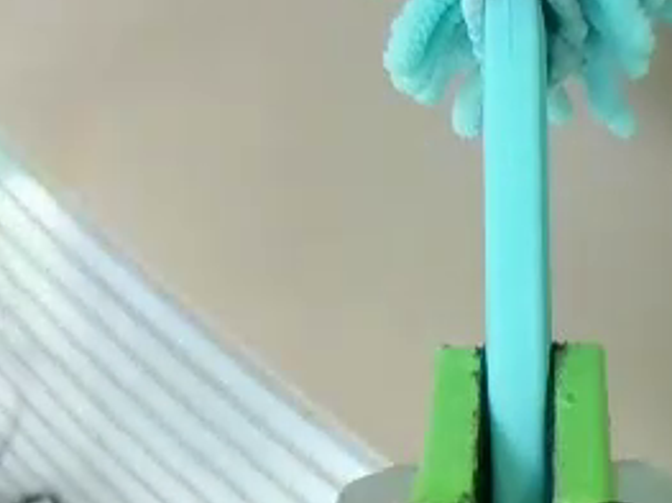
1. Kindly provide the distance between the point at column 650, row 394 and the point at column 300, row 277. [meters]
approx 0.160 meters
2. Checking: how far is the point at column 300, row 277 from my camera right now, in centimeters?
Around 41.2 centimeters.
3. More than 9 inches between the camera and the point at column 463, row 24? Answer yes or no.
No.
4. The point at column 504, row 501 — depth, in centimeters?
12.8 centimeters or so.
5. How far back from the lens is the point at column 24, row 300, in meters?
Looks like 0.736 meters.
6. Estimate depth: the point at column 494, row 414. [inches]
That's 5.0 inches.
